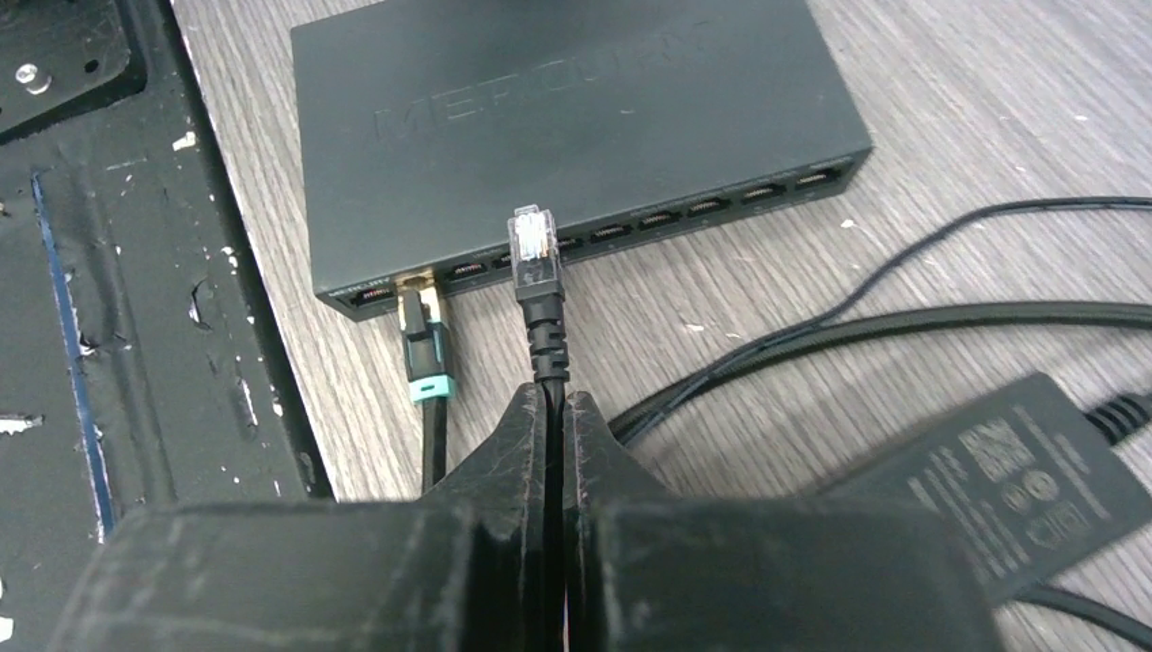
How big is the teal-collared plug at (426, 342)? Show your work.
Actual span ~ 3.2 cm
Edges: (418, 287), (434, 397)
Span in the image = sqrt((434 - 418)**2 + (397 - 287)**2) = 111 px
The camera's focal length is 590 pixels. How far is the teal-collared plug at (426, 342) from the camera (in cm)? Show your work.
Depth = focal length * actual span / span in the image = 590 * 3.2 / 111 = 17.0 cm
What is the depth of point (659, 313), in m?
0.174
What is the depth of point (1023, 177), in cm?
17.2
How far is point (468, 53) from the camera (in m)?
0.180
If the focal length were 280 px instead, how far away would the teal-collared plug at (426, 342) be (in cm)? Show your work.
Depth = focal length * actual span / span in the image = 280 * 3.2 / 111 = 8.1 cm
